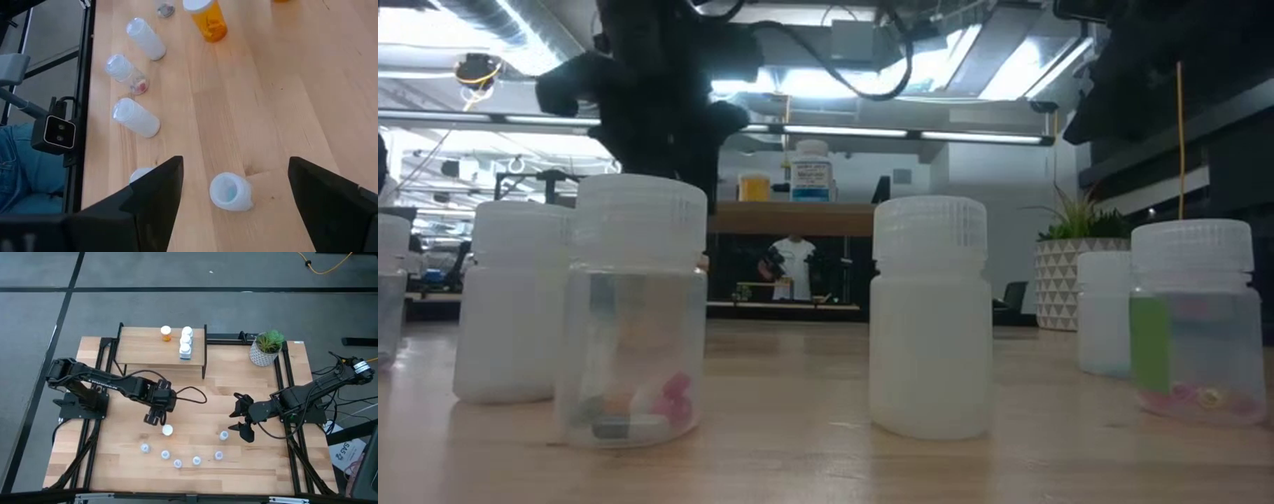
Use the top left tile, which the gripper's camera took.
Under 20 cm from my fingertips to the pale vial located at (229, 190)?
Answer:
yes
